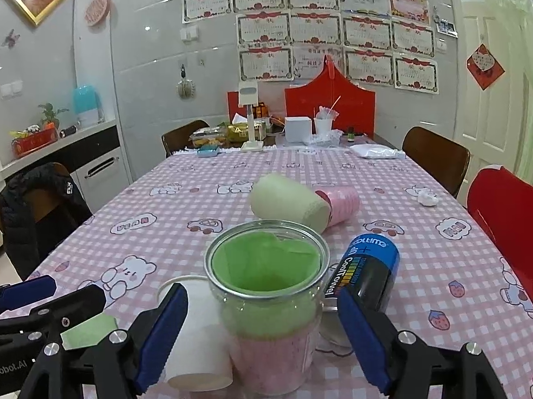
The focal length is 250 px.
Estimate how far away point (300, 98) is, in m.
1.01
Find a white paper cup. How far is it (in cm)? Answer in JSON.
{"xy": [197, 364], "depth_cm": 15.7}
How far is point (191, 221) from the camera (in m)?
0.44
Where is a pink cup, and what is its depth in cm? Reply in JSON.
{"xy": [343, 200], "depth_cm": 36.9}
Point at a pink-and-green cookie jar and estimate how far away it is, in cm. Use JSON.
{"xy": [265, 268], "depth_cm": 15.2}
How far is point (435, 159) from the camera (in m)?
0.72
